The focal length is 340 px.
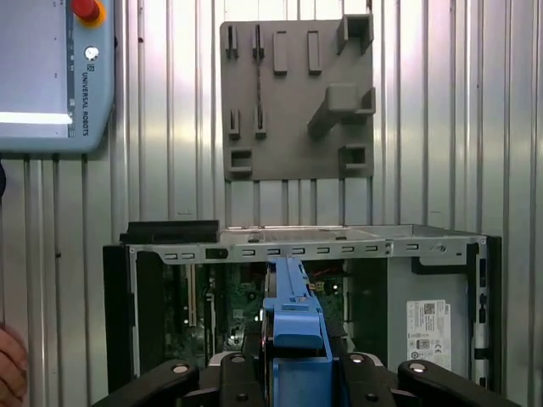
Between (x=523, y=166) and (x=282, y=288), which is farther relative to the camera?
(x=523, y=166)

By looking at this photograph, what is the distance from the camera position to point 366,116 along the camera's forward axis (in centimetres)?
44.6

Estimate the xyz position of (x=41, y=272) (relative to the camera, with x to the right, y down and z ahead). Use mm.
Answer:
(-323, 91, 469)

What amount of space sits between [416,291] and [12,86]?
53.8cm

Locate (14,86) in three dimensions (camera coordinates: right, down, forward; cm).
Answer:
(-32.8, -15.8, 42.7)

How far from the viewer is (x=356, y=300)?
1.417 ft

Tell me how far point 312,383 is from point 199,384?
0.138 ft

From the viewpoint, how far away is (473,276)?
313mm

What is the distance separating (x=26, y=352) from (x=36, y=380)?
0.140ft

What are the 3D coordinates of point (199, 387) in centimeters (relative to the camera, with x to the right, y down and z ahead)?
(-2.3, 5.9, 10.9)

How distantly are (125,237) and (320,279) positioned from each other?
26.0cm

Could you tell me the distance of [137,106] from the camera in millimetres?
465

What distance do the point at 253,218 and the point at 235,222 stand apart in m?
0.025

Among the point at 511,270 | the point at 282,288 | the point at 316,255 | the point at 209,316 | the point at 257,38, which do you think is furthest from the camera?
the point at 511,270

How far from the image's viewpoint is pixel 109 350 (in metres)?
0.296

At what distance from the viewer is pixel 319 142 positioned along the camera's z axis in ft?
1.518

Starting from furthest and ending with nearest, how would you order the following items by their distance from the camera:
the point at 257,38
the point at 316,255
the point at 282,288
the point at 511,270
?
the point at 511,270 → the point at 257,38 → the point at 316,255 → the point at 282,288

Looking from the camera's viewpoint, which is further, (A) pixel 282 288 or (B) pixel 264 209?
(B) pixel 264 209

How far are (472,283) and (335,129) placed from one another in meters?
0.254

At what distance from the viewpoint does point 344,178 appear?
47.3 centimetres

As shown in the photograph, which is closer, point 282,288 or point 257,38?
point 282,288

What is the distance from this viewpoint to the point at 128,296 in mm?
299

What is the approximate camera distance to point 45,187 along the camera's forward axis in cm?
46.5
